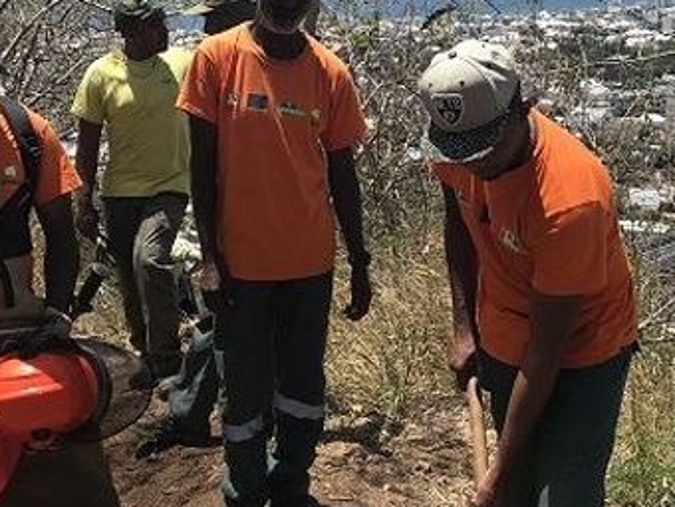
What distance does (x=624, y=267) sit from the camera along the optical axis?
274cm

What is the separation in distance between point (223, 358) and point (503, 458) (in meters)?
1.21

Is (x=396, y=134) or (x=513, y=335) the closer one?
(x=513, y=335)

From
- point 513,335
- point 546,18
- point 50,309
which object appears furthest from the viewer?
point 546,18

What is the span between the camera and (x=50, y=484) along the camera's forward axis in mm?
3284

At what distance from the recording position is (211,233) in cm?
354

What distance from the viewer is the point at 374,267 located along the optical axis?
20.2 feet

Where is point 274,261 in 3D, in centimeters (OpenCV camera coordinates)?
(-19, 2, 354)

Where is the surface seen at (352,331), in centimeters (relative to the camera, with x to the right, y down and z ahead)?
(7, 37, 555)

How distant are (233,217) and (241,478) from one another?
0.86m

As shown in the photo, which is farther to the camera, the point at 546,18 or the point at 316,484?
the point at 546,18

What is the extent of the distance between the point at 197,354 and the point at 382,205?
2.58 metres

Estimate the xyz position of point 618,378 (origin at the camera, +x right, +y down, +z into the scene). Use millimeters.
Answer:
(668, 297, 2765)

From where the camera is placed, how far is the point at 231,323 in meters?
3.61

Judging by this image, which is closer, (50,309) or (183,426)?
(50,309)

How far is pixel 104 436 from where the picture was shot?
330 cm

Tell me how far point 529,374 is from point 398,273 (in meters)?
3.31

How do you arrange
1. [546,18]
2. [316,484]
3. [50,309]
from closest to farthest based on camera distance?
1. [50,309]
2. [316,484]
3. [546,18]

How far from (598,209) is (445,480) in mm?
2109

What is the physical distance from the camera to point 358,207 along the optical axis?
3.82 metres

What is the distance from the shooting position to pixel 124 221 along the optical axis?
5.31m

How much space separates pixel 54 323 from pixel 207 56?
883 millimetres

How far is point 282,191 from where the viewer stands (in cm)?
353
